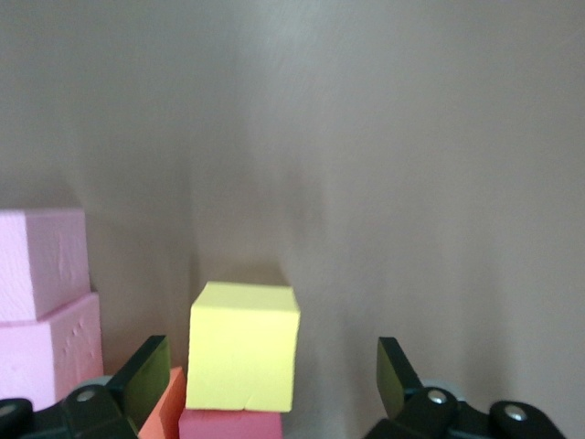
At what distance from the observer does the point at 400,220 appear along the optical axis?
0.266 m

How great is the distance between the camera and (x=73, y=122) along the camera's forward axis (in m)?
0.242

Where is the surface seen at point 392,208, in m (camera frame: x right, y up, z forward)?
(0.073, 0.011, 0.265)

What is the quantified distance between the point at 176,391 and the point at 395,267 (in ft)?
0.581

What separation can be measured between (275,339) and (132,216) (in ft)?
0.452

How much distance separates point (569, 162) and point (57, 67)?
383mm

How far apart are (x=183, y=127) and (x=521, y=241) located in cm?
27.1

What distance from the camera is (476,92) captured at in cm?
26.6

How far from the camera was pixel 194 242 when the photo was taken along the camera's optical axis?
10.02 inches

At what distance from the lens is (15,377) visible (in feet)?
0.617

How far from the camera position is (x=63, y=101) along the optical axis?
0.241 metres

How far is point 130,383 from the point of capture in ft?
0.384

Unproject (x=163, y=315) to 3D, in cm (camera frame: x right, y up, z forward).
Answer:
(-9.6, -6.7, 25.6)

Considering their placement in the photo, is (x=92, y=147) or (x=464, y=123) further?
(x=464, y=123)

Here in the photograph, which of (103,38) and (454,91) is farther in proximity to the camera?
(454,91)

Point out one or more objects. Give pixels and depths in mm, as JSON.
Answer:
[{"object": "yellow block", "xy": [243, 346], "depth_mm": 188}]

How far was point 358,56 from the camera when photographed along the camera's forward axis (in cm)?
25.7
